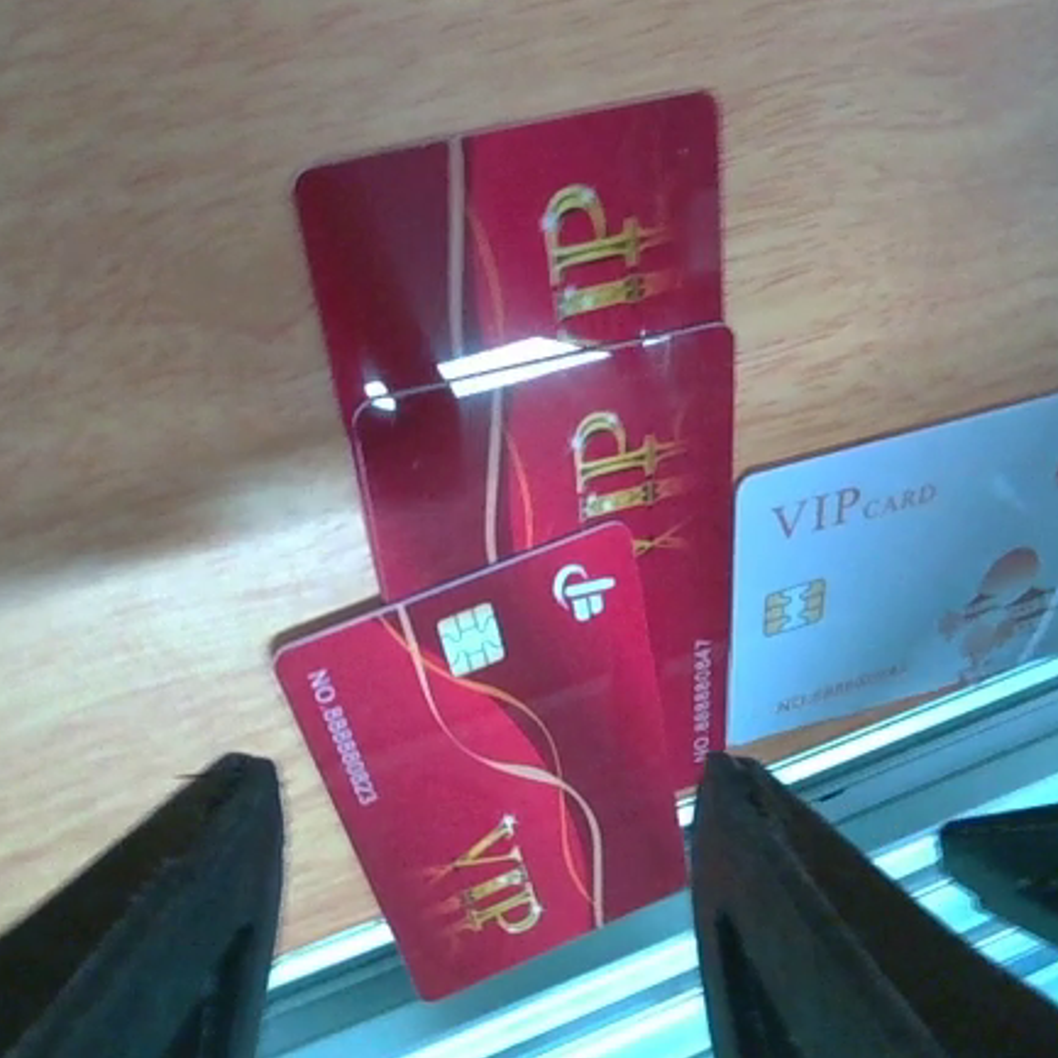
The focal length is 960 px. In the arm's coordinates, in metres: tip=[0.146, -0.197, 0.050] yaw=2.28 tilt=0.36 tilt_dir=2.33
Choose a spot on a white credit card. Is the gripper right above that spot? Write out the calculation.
White credit card: at (941, 555)
Going straight down, the gripper lands at: (381, 593)
Error right in the image ≈ 0.097 m
Error up in the image ≈ -0.011 m (measured in the arm's xy plane; from this camera angle, the point appears above the landing spot)
Image right, in the arm's axes = (cos(yaw), sin(yaw)) = (cos(2.28), sin(2.28)) = (-0.651, 0.759)
Image up, in the arm's axes = (-sin(yaw), cos(yaw)) = (-0.759, -0.651)
Move = error right × image right + error up × image up = 0.097 × (-0.651, 0.759) + (-0.011) × (-0.759, -0.651) = (-0.055, 0.081) m
New position = tip + move = (0.146, -0.197) + (-0.055, 0.081) = (0.091, -0.116) m
Distance to move = √((-0.055)² + 0.081²) = 0.098 m
Lined up (within 0.02 m)? 0.098 ≥ 0.02, so no
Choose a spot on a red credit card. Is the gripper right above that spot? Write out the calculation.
Red credit card: at (572, 230)
Going straight down, the gripper lands at: (381, 593)
Error right in the image ≈ 0.025 m
Error up in the image ≈ 0.048 m
Image right, in the arm's axes = (cos(yaw), sin(yaw)) = (cos(2.28), sin(2.28)) = (-0.651, 0.759)
Image up, in the arm's axes = (-sin(yaw), cos(yaw)) = (-0.759, -0.651)
Move = error right × image right + error up × image up = 0.025 × (-0.651, 0.759) + 0.048 × (-0.759, -0.651) = (-0.053, -0.012) m
New position = tip + move = (0.146, -0.197) + (-0.053, -0.012) = (0.093, -0.209) m
Distance to move = √((-0.053)² + (-0.012)²) = 0.054 m
Lined up (within 0.02 m)? 0.054 ≥ 0.02, so no
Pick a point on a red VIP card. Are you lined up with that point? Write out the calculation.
Red VIP card: at (480, 722)
Going straight down, the gripper lands at: (381, 593)
Error right in the image ≈ 0.014 m
Error up in the image ≈ -0.025 m
Image right, in the arm's axes = (cos(yaw), sin(yaw)) = (cos(2.28), sin(2.28)) = (-0.651, 0.759)
Image up, in the arm's axes = (-sin(yaw), cos(yaw)) = (-0.759, -0.651)
Move = error right × image right + error up × image up = 0.014 × (-0.651, 0.759) + (-0.025) × (-0.759, -0.651) = (0.010, 0.027) m
New position = tip + move = (0.146, -0.197) + (0.010, 0.027) = (0.156, -0.170) m
Distance to move = √(0.010² + 0.027²) = 0.029 m
Lined up (within 0.02 m)? 0.029 ≥ 0.02, so no
